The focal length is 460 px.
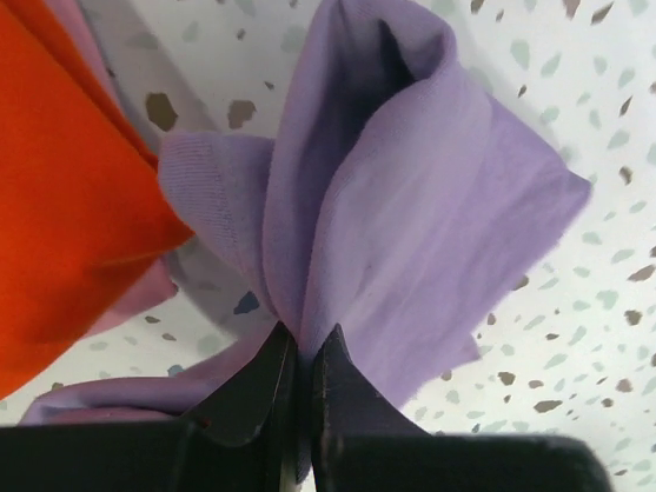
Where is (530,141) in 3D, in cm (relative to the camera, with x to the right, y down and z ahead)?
(11.5, -5.9, 25.8)

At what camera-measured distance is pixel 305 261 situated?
12.4cm

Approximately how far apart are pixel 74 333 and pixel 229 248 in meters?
0.120

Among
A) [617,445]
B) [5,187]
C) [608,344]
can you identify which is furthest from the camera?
[617,445]

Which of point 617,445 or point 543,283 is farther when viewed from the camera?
point 617,445

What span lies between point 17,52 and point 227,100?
0.316 ft

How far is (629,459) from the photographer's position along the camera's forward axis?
0.436 meters

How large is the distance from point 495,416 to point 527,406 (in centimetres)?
2.8

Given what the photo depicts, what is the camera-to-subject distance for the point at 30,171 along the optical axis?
0.159 meters

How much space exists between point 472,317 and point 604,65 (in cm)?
17.0

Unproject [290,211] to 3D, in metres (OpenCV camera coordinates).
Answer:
(-0.010, -0.009, 0.120)

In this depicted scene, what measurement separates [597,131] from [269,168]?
23.9cm

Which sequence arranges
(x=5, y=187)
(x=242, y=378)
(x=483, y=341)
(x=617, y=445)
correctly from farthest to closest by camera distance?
(x=617, y=445), (x=483, y=341), (x=5, y=187), (x=242, y=378)

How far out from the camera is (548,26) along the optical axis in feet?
0.785

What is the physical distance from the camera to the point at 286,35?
22.3cm

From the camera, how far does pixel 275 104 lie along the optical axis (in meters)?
0.237

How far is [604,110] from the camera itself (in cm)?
26.6

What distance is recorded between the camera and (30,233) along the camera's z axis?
0.542 feet

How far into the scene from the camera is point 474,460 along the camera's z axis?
32 mm

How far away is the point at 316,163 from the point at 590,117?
219mm

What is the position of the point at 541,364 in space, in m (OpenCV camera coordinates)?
(0.168, 0.093, 0.355)

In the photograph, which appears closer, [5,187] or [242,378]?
[242,378]
